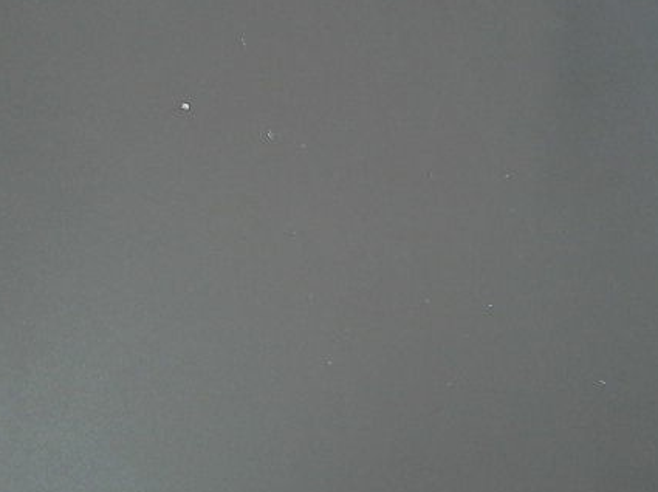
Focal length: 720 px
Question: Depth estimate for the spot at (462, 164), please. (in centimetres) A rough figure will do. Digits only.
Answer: 30

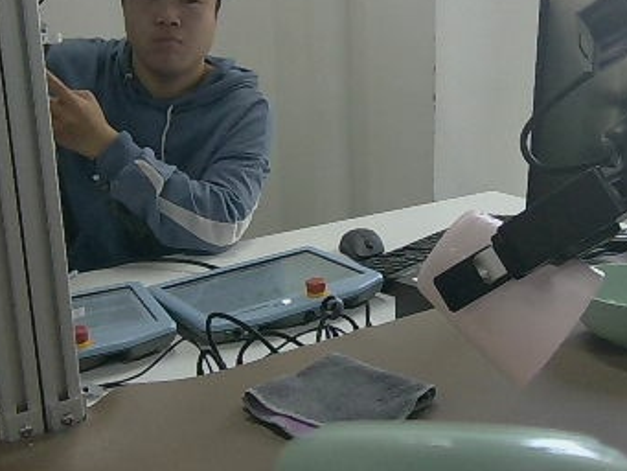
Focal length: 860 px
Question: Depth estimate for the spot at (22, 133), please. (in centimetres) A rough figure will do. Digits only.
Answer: 65

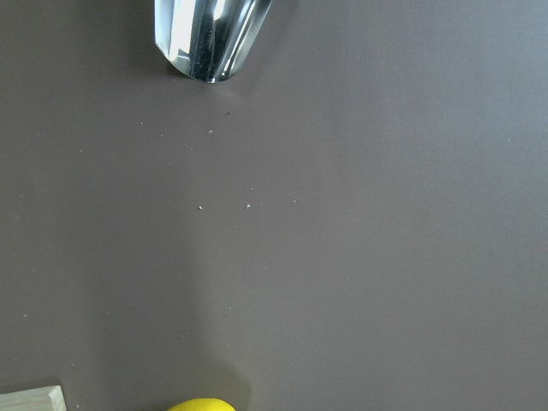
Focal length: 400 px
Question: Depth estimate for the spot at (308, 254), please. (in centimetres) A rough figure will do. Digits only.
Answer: 34

